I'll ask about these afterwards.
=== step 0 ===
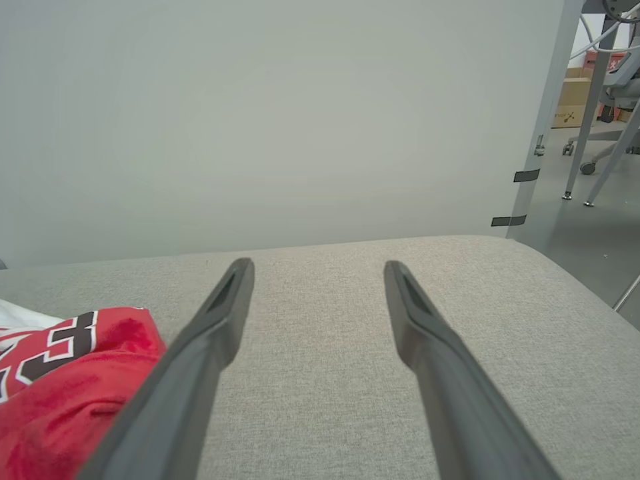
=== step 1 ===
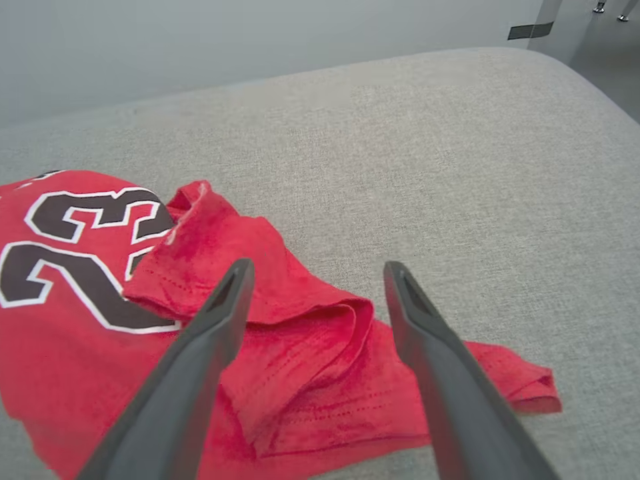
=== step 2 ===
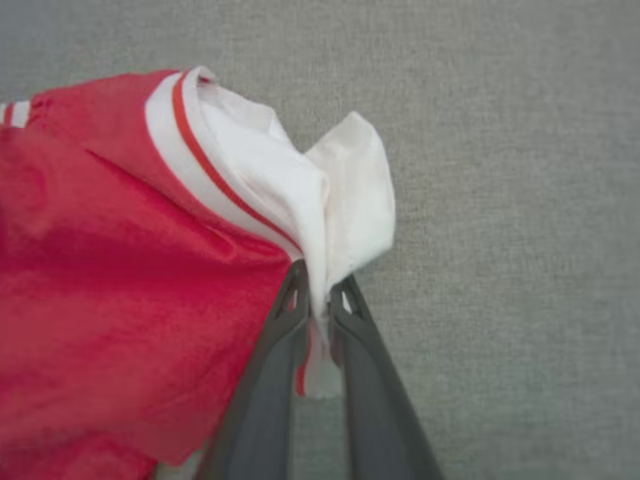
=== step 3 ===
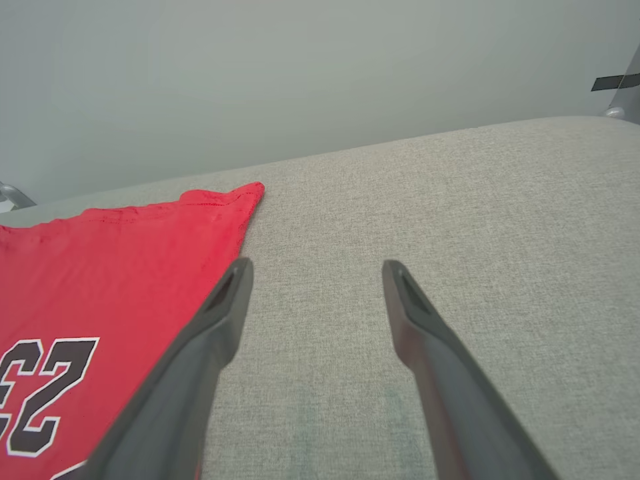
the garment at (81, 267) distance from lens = 30 cm
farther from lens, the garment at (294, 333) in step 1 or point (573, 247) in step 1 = Point (573, 247) in step 1
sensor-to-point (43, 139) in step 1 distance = 31 cm
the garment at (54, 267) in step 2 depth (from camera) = 12 cm
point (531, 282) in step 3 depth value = 22 cm
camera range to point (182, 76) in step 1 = 53 cm
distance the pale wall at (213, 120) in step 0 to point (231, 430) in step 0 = 50 cm
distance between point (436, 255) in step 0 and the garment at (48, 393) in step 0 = 41 cm
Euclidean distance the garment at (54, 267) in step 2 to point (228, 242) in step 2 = 7 cm
